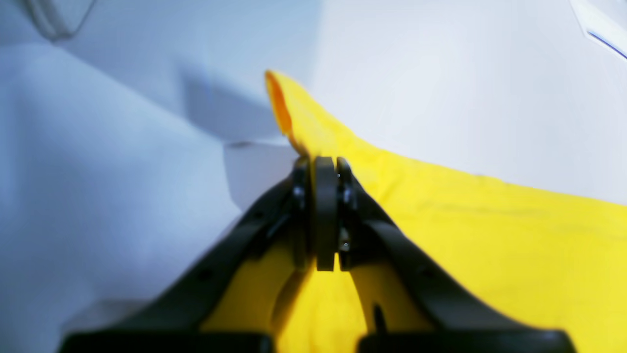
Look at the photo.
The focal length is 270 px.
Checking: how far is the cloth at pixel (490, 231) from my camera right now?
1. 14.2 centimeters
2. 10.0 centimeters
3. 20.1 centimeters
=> 3
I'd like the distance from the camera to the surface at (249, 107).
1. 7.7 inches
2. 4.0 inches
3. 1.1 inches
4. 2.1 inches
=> 1
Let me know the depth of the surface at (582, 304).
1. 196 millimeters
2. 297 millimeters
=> 1
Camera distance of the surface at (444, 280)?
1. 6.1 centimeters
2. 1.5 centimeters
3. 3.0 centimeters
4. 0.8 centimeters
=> 1
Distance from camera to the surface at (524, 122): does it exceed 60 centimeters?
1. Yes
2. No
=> 2
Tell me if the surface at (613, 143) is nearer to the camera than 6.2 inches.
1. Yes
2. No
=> 2
